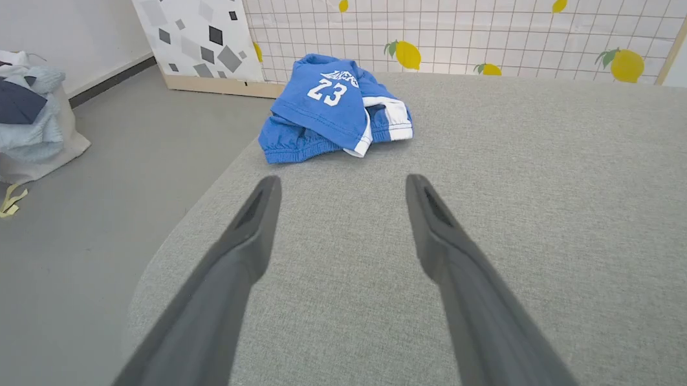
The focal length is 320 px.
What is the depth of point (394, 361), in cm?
21.3
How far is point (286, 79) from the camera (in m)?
1.23
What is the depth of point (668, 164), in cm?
28.8
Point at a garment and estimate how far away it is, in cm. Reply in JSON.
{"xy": [336, 110], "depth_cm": 35.8}
